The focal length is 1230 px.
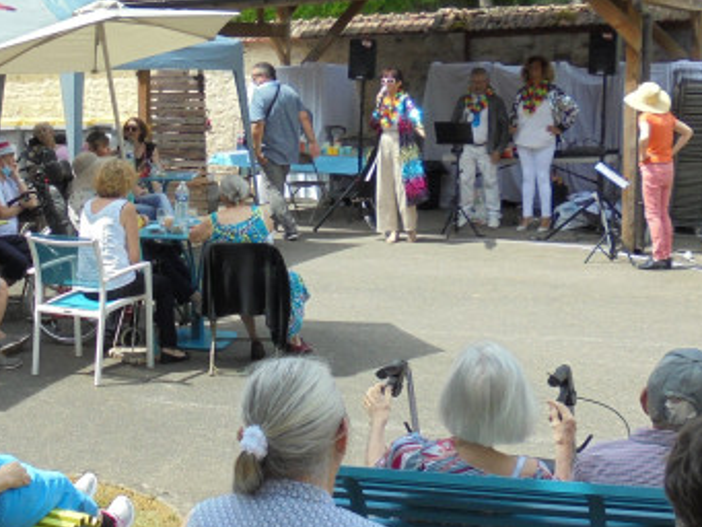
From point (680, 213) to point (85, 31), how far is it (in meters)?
6.97

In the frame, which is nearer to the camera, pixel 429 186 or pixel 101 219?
pixel 101 219

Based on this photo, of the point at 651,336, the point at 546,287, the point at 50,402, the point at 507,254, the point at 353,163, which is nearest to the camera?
the point at 50,402

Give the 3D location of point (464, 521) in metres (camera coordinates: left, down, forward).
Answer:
(-0.29, 0.67, 3.23)

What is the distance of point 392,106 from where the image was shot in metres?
13.2

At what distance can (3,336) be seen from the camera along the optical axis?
27.8 feet

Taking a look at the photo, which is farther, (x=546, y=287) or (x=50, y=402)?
(x=546, y=287)

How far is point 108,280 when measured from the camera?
732 cm

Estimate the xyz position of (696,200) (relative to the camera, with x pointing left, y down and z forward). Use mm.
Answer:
(-3763, -677, 14279)

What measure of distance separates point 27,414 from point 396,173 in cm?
716

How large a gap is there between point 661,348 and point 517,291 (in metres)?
2.19

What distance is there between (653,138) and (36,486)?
885cm

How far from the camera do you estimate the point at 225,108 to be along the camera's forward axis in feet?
68.4

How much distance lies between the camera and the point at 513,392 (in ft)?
11.1

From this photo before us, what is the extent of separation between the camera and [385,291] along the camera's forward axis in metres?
10.4

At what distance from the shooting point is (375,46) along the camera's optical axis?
17.9 metres

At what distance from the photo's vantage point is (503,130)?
49.5 feet

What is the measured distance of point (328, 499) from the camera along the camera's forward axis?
2332 millimetres

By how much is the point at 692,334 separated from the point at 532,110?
5936 mm

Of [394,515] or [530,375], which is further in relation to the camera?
[530,375]

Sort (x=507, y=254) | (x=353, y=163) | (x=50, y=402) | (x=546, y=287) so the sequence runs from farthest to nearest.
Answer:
(x=353, y=163) → (x=507, y=254) → (x=546, y=287) → (x=50, y=402)

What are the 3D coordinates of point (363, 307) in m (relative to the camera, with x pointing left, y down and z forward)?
(-0.09, 0.35, 9.69)

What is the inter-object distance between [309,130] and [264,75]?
81 cm
